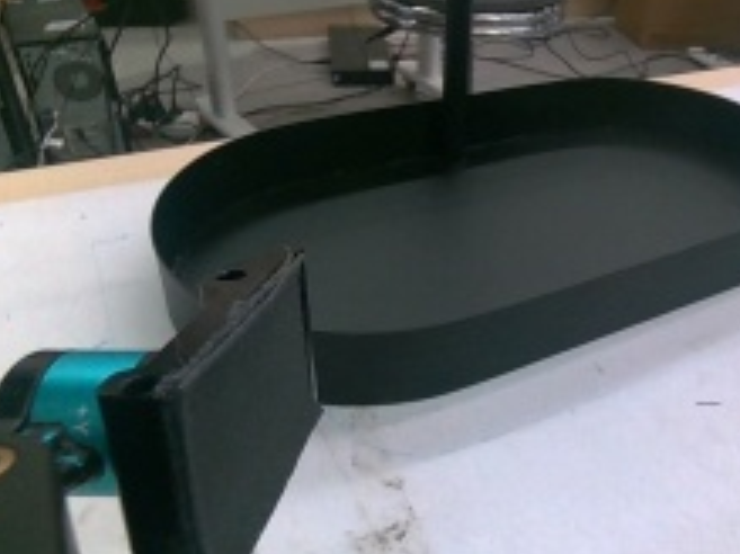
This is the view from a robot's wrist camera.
- How much farther than point (620, 322) is point (599, 170) from the camera in mm?
- 102 mm.
- What's the length of the vector from the tray at (501, 244) to point (620, 322) in mm?
- 69 mm.
- Report the point-to-point distance between point (545, 295) and point (59, 119). I need it in mm.
- 1479 mm.
